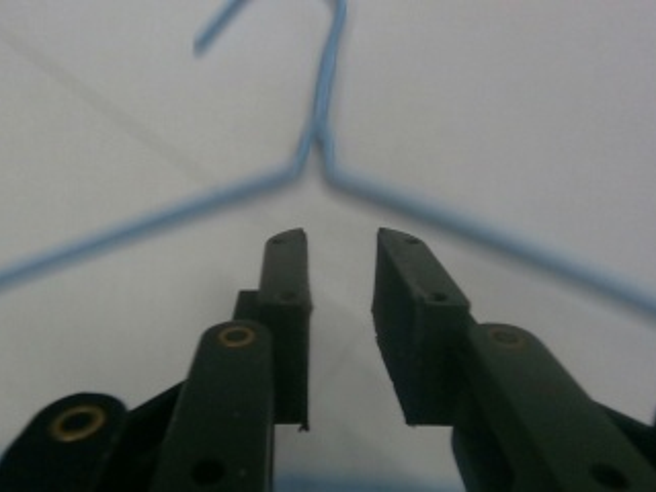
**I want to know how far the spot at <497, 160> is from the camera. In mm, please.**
Approx. 159 mm

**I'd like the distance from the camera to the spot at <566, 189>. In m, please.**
Approx. 0.155 m

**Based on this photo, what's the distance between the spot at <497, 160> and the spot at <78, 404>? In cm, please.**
Approx. 14.6 cm

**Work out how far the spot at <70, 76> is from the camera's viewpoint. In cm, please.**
Approx. 17.1 cm

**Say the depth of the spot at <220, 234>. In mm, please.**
Approx. 149 mm

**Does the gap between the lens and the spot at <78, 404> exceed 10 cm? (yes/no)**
No

